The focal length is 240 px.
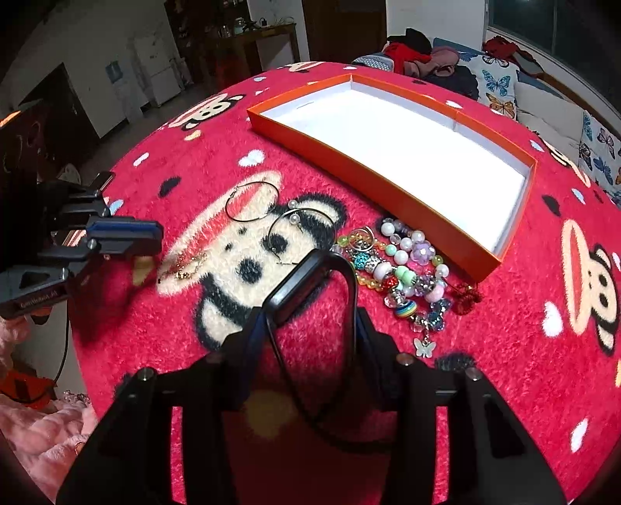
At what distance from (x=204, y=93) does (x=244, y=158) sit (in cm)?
367.0

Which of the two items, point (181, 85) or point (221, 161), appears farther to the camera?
point (181, 85)

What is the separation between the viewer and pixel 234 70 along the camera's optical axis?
6.342 feet

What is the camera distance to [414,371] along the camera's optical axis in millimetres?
67

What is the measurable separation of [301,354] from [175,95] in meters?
4.770

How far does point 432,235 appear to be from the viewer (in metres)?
0.147

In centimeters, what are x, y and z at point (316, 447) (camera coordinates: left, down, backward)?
(-0.2, 10.3, -9.6)

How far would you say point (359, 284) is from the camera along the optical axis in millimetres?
147

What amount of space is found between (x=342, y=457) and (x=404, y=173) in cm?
21.9

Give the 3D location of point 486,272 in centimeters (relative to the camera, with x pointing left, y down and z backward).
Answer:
(-11.2, 1.2, -12.2)

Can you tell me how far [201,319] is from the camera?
0.471 ft

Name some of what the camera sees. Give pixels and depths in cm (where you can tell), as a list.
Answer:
- tray (388, 194): 15.9 cm
- bracelets (400, 272)
- gold chain (184, 268)
- pearl hoop (295, 219)
- plain hoop (252, 202)

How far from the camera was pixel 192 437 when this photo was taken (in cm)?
4.1

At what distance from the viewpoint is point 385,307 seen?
0.138 meters

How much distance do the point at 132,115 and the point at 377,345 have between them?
4.889 meters

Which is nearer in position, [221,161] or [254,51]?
[221,161]

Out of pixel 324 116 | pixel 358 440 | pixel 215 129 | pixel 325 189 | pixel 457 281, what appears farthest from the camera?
pixel 215 129

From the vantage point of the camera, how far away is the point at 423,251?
0.472ft
